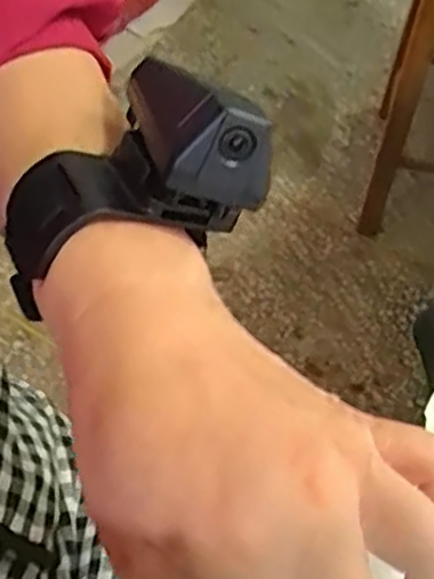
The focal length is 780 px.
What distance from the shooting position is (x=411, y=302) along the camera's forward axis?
1185mm

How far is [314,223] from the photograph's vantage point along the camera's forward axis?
1.275 metres

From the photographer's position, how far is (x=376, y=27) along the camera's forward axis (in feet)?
4.931

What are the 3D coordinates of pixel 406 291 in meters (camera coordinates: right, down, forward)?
(0.292, 0.004, 1.190)

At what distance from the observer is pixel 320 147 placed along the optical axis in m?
1.326

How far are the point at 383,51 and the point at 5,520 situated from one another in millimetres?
1317

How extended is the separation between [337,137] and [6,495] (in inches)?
43.03

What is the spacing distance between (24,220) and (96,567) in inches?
8.57

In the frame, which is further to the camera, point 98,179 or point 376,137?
point 376,137

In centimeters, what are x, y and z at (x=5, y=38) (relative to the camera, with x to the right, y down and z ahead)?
(-7.3, -8.7, 29.8)

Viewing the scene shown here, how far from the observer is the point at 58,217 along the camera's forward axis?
0.846 feet

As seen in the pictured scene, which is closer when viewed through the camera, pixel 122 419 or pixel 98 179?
pixel 122 419

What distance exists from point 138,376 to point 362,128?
1201 mm

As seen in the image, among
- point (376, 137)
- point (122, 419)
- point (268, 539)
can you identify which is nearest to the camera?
point (268, 539)

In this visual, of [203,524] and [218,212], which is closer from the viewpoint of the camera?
[203,524]

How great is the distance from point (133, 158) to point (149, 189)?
1.5 centimetres

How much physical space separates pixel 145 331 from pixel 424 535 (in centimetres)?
10.1

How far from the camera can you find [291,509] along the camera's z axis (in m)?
0.206

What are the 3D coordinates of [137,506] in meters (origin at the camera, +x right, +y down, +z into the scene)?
(-0.022, 0.060, 0.215)

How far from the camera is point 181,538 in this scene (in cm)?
20.6

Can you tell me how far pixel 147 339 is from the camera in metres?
0.233

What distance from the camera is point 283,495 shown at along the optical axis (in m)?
0.206

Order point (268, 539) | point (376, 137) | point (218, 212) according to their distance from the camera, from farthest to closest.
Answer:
point (376, 137) → point (218, 212) → point (268, 539)
